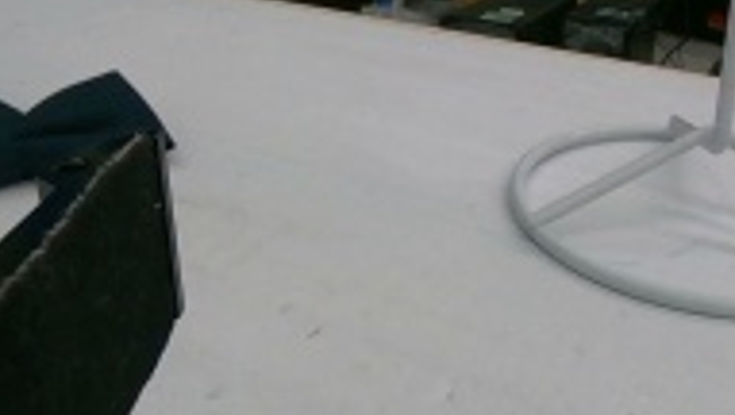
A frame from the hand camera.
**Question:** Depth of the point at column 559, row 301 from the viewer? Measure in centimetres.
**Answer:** 23.9 centimetres

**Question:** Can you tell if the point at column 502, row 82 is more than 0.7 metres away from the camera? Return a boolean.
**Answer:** false

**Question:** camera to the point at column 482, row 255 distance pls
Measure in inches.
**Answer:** 10.3 inches

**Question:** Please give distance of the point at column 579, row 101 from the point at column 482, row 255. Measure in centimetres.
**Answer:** 15.5 centimetres

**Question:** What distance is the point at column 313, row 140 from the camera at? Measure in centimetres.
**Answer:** 34.7 centimetres

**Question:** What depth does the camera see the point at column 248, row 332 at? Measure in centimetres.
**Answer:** 23.0 centimetres

